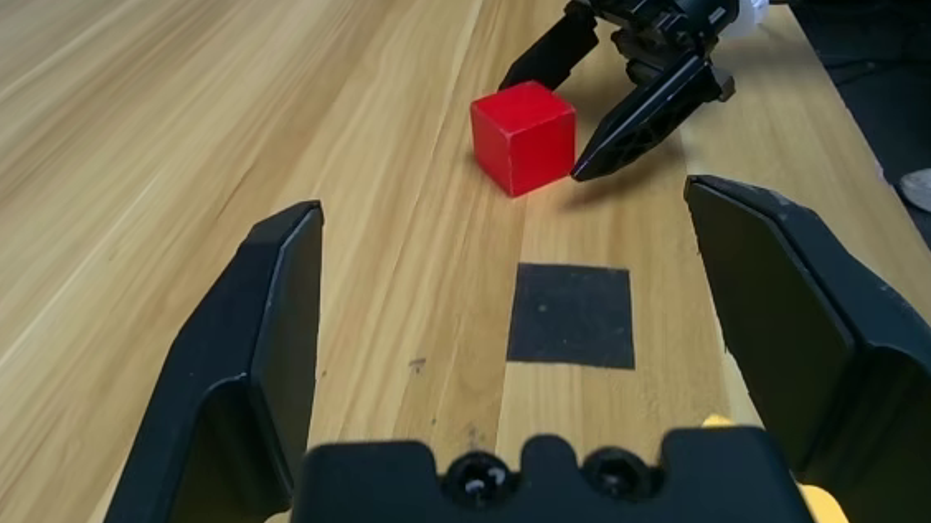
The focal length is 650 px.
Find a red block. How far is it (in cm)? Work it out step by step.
Pixel: (522, 124)
Endpoints: (475, 156), (574, 119)
Apparent size = sqrt((574 - 475)^2 + (156 - 119)^2) = 106 px
Actual size ≈ 5.6 cm
Depth = focal length * actual size / apparent size = 650 * 5.6 / 106 = 34.3 cm
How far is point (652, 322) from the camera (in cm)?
26.2
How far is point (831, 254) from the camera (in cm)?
8.6
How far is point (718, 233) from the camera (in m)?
0.108
